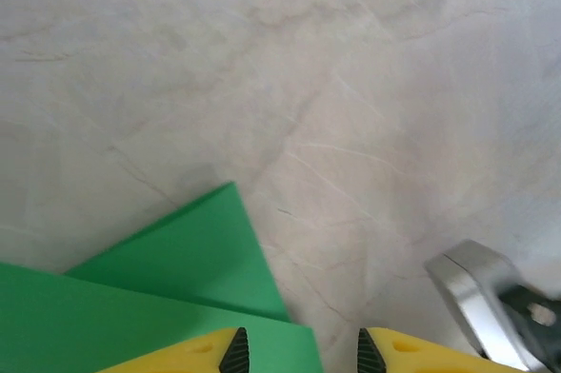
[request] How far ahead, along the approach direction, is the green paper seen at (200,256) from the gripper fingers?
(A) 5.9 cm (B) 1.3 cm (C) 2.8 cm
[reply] (C) 2.8 cm
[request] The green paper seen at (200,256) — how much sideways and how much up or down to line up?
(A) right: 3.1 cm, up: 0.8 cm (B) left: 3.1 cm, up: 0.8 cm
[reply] (B) left: 3.1 cm, up: 0.8 cm
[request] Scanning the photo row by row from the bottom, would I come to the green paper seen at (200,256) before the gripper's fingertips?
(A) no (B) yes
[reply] (A) no
